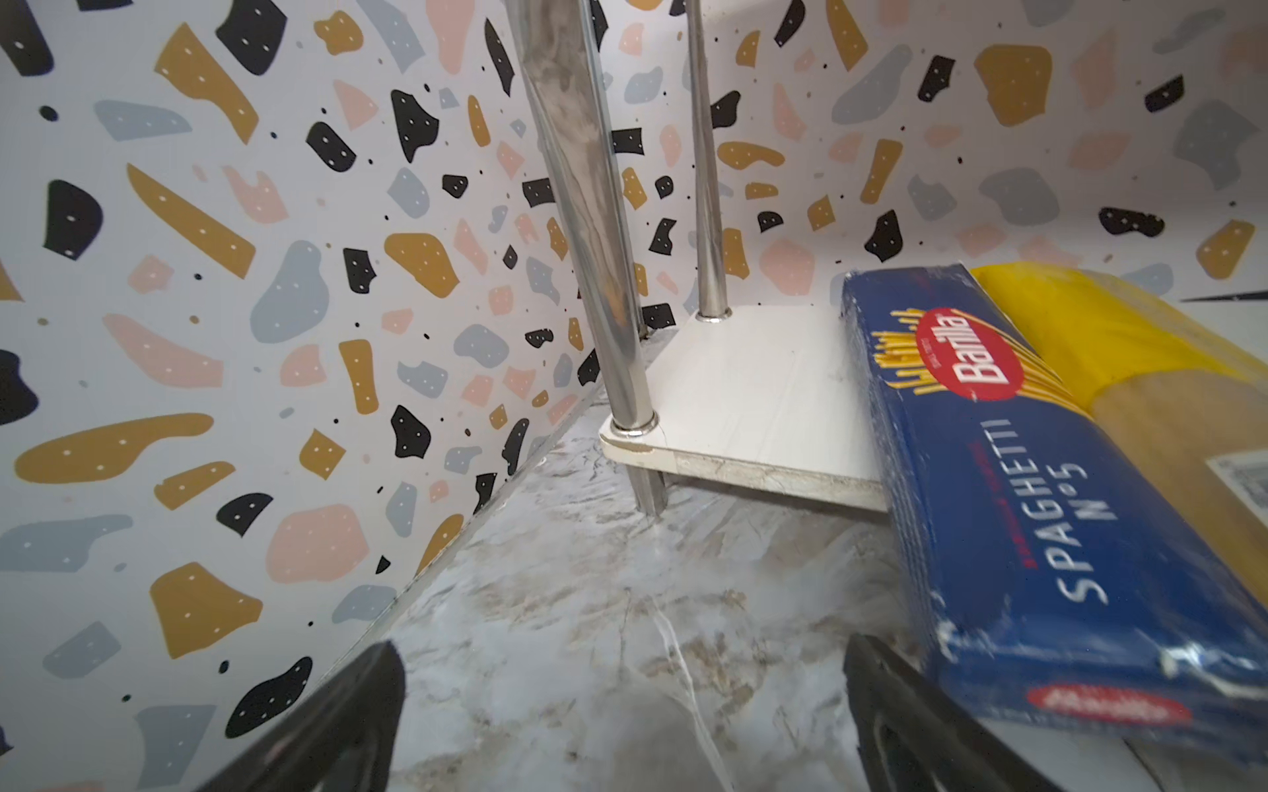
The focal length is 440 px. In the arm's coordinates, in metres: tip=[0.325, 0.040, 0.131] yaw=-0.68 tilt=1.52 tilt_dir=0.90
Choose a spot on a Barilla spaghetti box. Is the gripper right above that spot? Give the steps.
Barilla spaghetti box: pixel (1090, 625)
Going straight down, the gripper lands: below the picture
Offset right in the picture ~ 0.109 m
Offset up in the picture ~ 0.011 m
Picture right, in the arm's axes = (cos(yaw), sin(yaw)) = (cos(-0.68), sin(-0.68)) = (0.778, -0.629)
Picture up, in the arm's axes = (-sin(yaw), cos(yaw)) = (0.629, 0.778)
Move = offset right * picture right + offset up * picture up = 0.109 * (0.778, -0.629) + 0.011 * (0.629, 0.778) = (0.092, -0.060) m
Goal = tip + move = (0.325, 0.040) + (0.092, -0.060) = (0.417, -0.020) m
Length of the move = sqrt(0.092**2 + (-0.060)**2) = 0.110 m
Lined up (within 0.02 m)? 0.110 >= 0.02, so no
